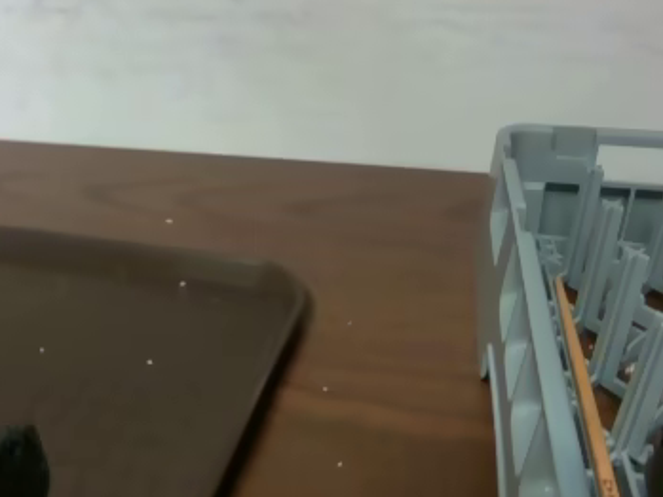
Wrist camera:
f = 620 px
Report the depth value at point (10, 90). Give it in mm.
The camera is 658mm from point (10, 90).

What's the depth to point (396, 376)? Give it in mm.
Somewhere near 358mm.

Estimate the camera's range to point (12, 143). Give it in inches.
Point (12, 143) sits about 26.6in away.

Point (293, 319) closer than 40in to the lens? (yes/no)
yes

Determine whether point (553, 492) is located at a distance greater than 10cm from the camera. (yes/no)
yes

